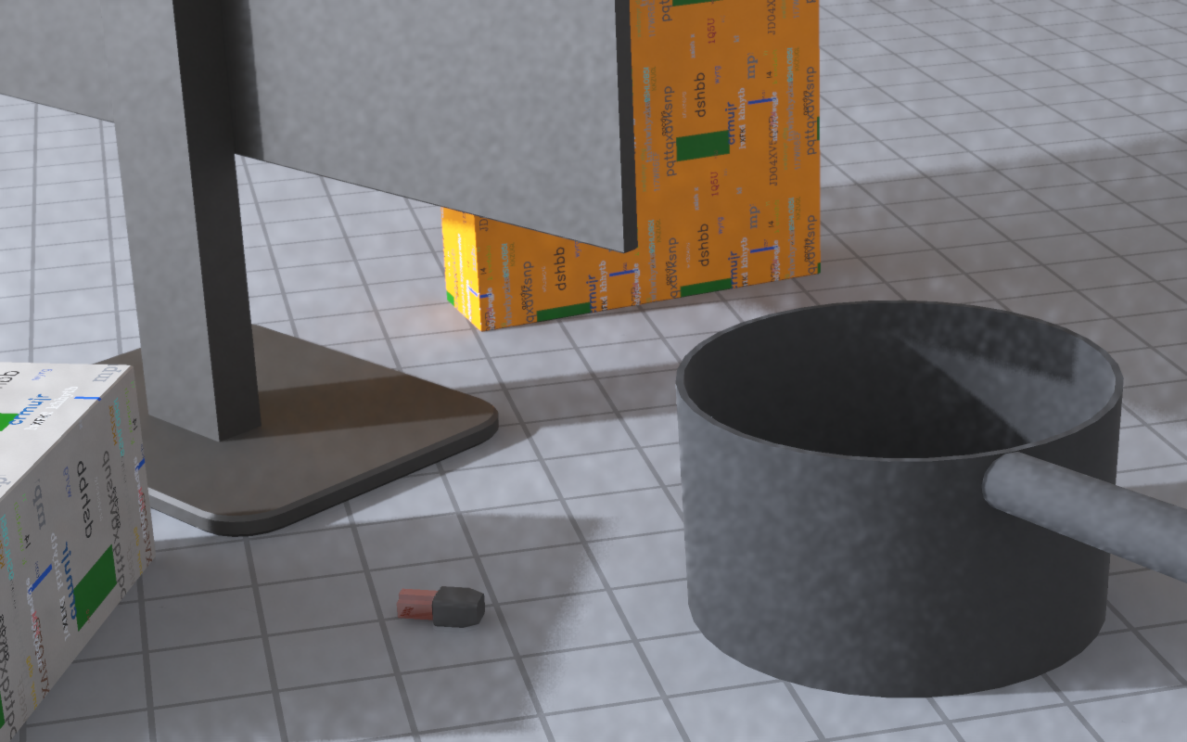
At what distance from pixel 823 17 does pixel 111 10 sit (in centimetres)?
97.4

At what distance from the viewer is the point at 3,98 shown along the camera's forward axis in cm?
175.1

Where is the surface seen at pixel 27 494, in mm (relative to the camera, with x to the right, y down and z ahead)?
(-208, 45, 844)

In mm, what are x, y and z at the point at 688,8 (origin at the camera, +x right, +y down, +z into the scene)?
(50, -190, 1206)

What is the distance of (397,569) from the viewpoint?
957mm

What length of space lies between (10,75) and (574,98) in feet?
1.310

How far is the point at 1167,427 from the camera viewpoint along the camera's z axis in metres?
1.065

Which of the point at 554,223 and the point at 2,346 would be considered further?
the point at 2,346

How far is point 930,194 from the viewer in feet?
4.670

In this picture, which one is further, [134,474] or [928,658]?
[134,474]

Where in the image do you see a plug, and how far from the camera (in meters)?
(442, 606), 0.901 meters

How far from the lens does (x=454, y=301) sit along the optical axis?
125.8 centimetres

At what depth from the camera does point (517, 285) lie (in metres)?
1.221

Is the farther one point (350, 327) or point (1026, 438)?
point (350, 327)

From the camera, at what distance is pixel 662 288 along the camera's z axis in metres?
1.254

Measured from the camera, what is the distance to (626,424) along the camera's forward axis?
3.590 feet

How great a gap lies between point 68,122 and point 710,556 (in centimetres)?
94.7

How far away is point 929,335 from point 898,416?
0.039 meters
